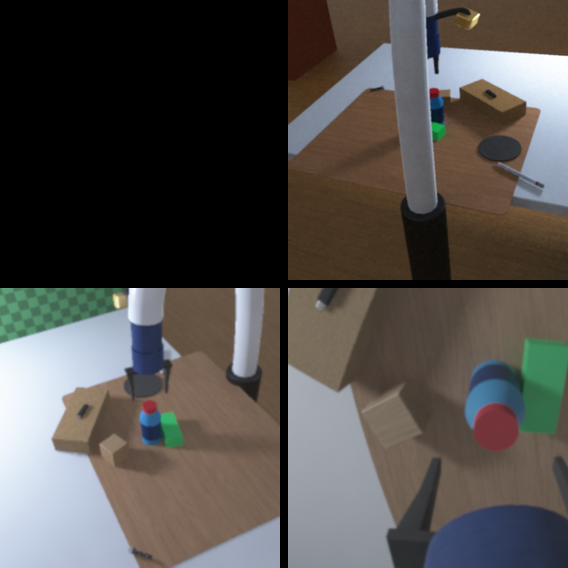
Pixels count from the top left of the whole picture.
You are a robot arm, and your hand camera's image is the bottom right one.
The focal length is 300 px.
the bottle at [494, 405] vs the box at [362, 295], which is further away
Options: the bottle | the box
the box

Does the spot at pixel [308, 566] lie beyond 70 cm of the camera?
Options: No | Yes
No

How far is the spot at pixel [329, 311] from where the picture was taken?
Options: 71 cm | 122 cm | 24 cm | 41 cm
24 cm

